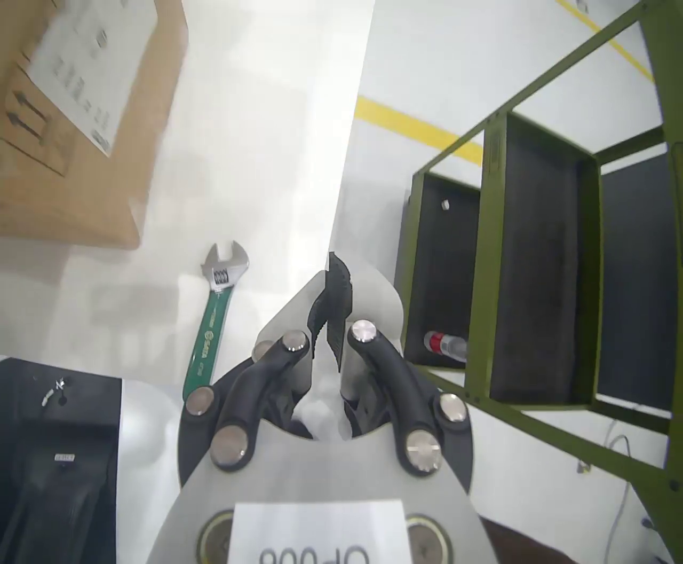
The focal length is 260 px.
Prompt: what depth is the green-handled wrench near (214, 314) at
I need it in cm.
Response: approx. 23.8cm

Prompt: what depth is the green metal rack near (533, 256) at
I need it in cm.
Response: approx. 57.7cm

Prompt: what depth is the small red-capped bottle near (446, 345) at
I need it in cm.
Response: approx. 75.7cm

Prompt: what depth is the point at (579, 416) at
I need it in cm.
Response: approx. 112.7cm

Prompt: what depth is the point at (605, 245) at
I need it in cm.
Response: approx. 59.1cm

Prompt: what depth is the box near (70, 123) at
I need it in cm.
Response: approx. 13.2cm

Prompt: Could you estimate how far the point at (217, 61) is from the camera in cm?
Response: approx. 26.2cm

